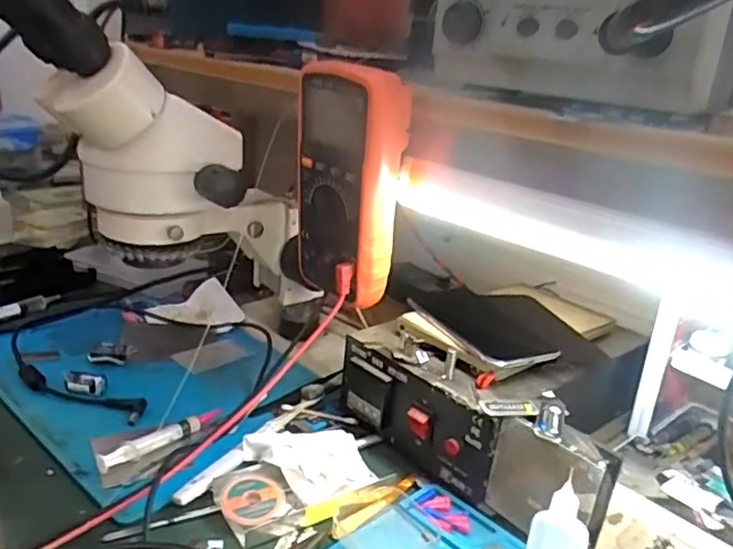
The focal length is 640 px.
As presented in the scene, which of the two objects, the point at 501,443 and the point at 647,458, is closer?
the point at 501,443

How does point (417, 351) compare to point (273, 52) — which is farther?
point (273, 52)

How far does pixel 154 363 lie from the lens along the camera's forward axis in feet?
2.12

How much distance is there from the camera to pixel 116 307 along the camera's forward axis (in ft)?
2.39

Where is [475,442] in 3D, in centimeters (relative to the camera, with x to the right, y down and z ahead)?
(8.1, 12.5, 47.3)

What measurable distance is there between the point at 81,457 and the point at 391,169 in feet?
1.09

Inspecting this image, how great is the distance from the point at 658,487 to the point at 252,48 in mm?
570

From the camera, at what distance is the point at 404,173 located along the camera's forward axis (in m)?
0.49

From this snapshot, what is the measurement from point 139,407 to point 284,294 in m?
0.17

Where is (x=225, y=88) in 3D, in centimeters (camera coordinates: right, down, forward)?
(-15.0, -19.8, 67.9)

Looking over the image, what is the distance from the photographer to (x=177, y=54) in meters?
0.72

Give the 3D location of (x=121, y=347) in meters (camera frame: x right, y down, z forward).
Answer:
(-0.246, 0.073, 0.641)

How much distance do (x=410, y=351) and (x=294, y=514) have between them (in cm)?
15.7

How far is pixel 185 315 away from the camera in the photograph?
29.04 inches

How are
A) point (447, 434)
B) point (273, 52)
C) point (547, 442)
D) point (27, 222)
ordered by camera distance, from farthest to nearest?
point (27, 222), point (273, 52), point (447, 434), point (547, 442)

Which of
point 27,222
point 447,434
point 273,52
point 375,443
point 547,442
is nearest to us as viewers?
point 547,442

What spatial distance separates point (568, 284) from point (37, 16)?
0.59m

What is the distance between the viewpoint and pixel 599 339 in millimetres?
602

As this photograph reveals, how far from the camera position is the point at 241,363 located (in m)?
0.65

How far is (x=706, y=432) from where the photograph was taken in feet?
2.01

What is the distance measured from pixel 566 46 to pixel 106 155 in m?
0.34

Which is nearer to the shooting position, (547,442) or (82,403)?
(547,442)

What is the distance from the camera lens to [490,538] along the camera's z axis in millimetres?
456
